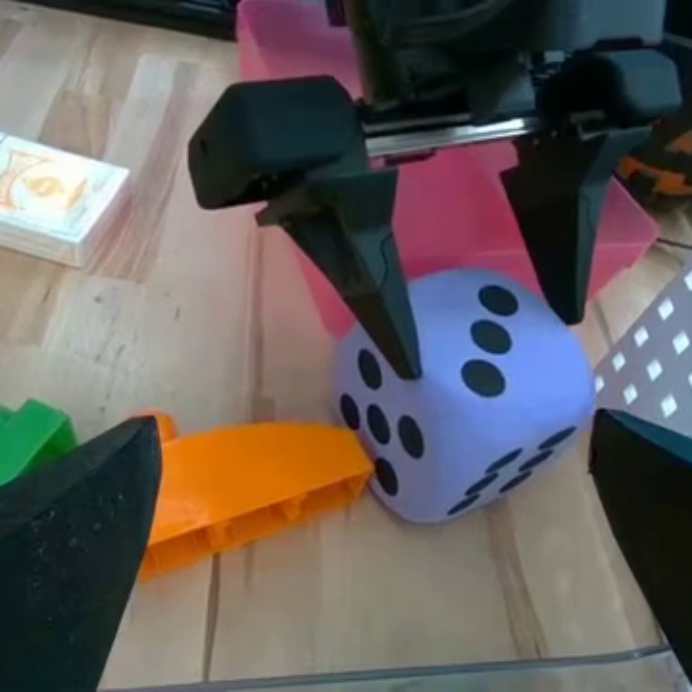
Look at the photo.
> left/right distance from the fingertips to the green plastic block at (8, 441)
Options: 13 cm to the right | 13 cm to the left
13 cm to the left
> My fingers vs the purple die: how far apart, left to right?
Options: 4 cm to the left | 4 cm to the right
4 cm to the right
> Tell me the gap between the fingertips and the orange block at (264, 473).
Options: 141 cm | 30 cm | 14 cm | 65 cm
14 cm
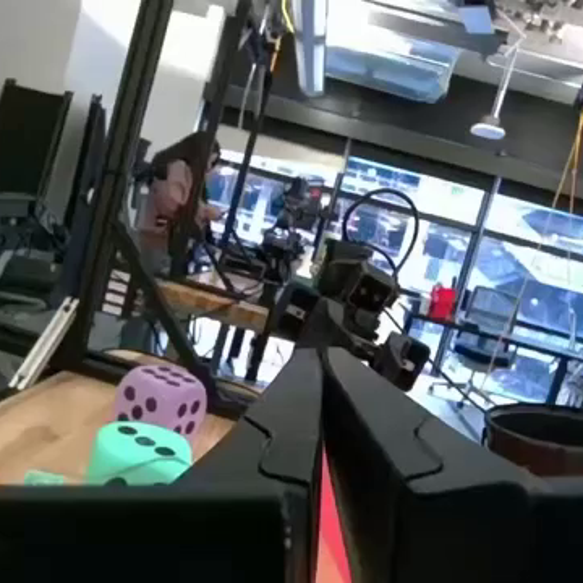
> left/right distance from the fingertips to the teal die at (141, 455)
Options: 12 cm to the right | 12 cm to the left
12 cm to the left
